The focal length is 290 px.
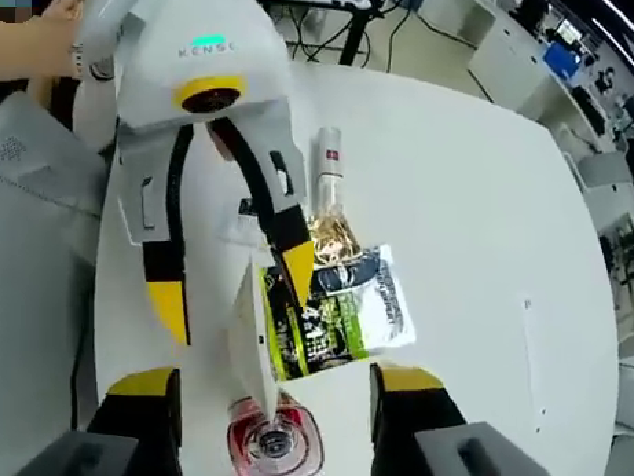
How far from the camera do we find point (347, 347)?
28.2 cm

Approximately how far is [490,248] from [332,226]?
0.262 meters

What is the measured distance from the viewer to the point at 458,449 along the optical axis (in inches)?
2.13

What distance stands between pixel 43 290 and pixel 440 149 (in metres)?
0.606

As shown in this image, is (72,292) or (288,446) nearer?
(288,446)

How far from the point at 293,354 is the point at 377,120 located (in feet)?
1.201

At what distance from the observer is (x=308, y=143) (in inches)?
14.90

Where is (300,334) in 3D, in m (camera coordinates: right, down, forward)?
(-0.015, 0.095, 0.275)

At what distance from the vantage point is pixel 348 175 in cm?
37.3

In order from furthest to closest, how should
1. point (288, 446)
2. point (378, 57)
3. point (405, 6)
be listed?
point (405, 6) > point (378, 57) > point (288, 446)

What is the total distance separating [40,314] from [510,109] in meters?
2.868

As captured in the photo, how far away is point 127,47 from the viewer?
73mm

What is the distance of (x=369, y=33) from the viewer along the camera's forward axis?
6.789ft

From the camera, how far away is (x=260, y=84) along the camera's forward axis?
95 millimetres

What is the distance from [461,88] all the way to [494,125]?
199.4 cm

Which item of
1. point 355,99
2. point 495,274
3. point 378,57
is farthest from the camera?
point 378,57

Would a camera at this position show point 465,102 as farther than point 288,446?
Yes

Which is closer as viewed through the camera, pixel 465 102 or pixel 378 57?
pixel 465 102

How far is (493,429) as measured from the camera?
0.058m

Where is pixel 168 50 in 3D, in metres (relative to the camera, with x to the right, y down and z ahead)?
(-0.044, -0.059, 0.068)

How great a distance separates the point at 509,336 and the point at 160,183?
45.9cm

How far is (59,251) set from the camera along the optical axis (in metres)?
0.243

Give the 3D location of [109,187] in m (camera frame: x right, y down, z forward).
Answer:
(-0.248, -0.063, 0.283)
